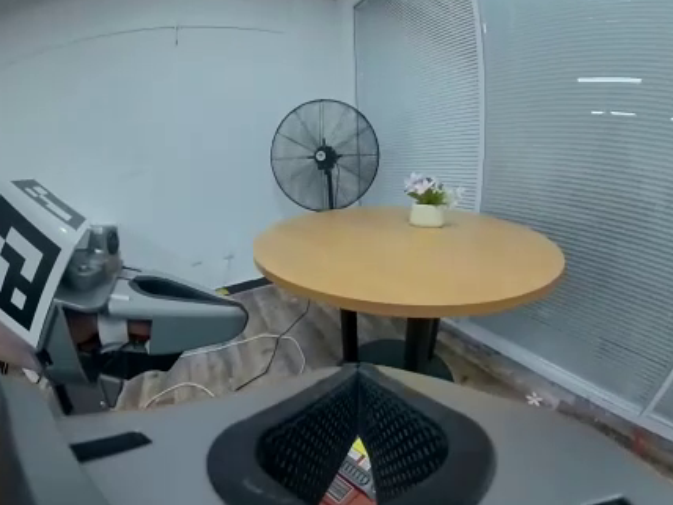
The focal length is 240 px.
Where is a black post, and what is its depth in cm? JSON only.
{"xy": [348, 318], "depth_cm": 102.4}
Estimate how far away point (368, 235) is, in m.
0.72
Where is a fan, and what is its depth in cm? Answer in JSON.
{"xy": [324, 150], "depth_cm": 156.7}
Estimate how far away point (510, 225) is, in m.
0.83
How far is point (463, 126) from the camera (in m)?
1.09
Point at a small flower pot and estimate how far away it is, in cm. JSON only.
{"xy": [422, 214], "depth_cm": 79.9}
